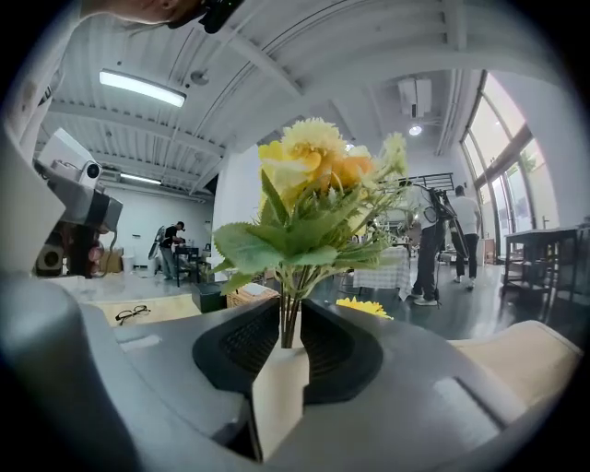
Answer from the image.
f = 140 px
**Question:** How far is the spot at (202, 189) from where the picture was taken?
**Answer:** about 12.8 ft

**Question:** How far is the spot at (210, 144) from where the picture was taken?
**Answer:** about 7.1 ft

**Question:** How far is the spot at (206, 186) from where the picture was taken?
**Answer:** about 12.3 ft

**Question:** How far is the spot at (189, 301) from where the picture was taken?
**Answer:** about 1.6 ft

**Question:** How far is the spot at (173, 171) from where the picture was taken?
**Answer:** about 9.4 ft

